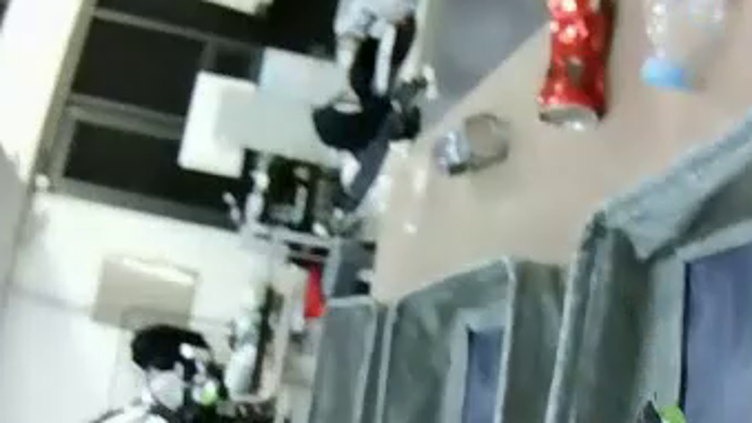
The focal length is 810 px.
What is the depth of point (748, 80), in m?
0.476
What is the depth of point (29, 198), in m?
5.062
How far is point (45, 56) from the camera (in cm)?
467.8
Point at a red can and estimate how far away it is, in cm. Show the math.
Location: (577, 49)
Edges: (551, 51), (609, 55)
Size in pixels = √((609 − 551)² + (55 − 51)²) = 58 px
True size ≈ 5.0 cm
Distance = focal length × true size ÷ size in pixels = 810 × 5.0 ÷ 58 = 69.8 cm
